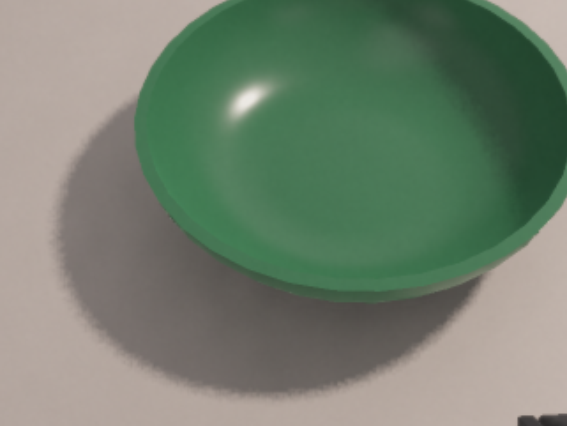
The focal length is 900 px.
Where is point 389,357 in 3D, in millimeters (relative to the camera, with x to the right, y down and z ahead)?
(24, 32, 204)

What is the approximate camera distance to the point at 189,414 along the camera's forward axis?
0.643 ft

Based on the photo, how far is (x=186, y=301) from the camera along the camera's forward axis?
21.4cm

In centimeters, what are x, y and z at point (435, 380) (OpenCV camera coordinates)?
(3.3, 3.7, 20.0)

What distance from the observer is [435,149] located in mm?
237

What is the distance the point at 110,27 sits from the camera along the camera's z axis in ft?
0.913

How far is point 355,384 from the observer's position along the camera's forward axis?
0.655 feet

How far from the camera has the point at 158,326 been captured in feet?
0.690

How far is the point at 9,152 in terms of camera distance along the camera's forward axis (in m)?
0.246

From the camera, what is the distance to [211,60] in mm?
241

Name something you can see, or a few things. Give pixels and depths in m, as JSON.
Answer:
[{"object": "bowl", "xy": [359, 135], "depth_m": 0.241}]
